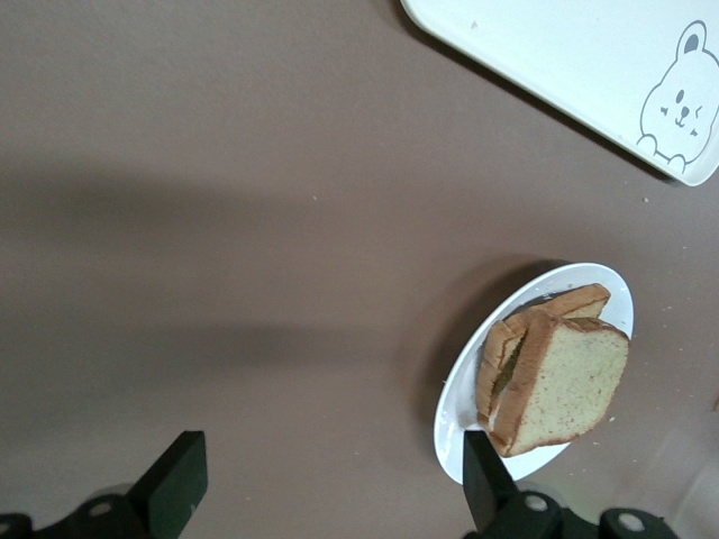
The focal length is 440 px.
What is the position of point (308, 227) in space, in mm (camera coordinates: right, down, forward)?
(-32, -27, 254)

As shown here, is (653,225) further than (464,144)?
Yes

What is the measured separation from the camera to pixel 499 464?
0.407ft

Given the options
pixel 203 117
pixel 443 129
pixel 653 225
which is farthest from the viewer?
pixel 653 225

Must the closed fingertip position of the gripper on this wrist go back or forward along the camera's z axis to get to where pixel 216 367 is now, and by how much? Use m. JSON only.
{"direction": "forward", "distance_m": 0.096}

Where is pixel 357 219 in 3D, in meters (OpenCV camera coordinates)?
(-0.003, -0.033, 0.267)

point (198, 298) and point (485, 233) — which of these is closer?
point (198, 298)

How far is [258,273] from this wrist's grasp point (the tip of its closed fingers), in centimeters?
11.8

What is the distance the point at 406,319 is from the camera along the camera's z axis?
1.034 feet

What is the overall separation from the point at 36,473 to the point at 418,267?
253 mm

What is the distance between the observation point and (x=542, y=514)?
98 millimetres

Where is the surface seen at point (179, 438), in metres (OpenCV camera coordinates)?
(-0.060, 0.054, 0.141)

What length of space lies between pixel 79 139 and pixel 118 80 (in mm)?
31

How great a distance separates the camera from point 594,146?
0.339 metres

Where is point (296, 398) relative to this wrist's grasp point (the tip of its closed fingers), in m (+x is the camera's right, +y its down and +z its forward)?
(-0.035, 0.022, 0.131)

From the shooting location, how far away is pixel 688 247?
46.3 cm

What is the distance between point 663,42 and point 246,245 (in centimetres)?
33.9

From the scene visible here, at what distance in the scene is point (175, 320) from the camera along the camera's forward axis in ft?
0.782

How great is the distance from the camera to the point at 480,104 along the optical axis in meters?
0.277

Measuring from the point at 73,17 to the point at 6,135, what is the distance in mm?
55

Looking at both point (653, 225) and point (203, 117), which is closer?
point (203, 117)

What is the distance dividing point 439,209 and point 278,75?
133mm

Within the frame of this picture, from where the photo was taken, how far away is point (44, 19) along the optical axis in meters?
0.170

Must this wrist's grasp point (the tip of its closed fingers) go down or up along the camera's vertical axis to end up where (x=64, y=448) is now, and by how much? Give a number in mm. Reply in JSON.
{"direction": "down", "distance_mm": 33}

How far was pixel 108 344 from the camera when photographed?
0.227m

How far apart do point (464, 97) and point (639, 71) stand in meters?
0.160

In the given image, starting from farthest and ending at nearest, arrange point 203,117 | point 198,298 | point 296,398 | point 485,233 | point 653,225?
point 653,225, point 485,233, point 296,398, point 198,298, point 203,117
